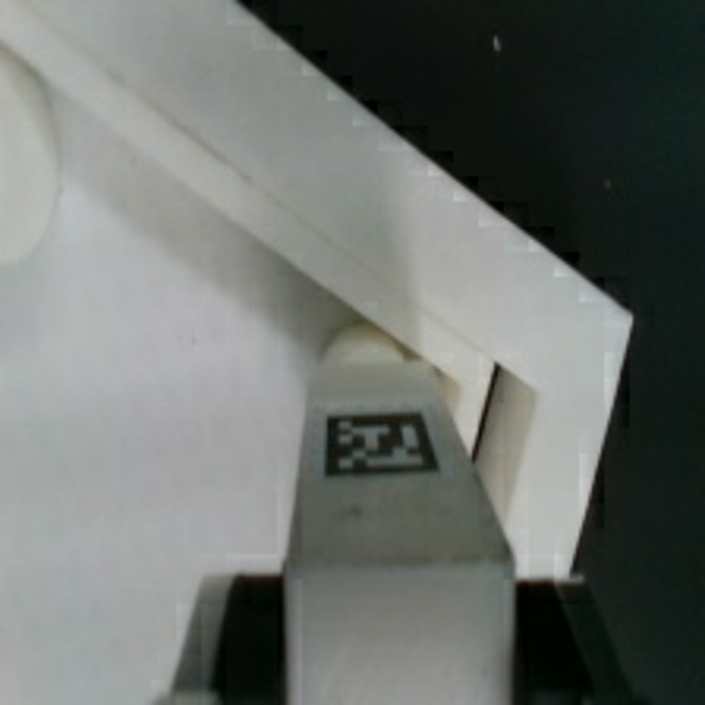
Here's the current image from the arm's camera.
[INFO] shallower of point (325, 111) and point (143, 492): point (325, 111)
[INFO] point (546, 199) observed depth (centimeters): 15.7
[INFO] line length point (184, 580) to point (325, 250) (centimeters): 8.2
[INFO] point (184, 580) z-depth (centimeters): 16.2
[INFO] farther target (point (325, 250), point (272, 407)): point (272, 407)
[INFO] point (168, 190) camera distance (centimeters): 15.0
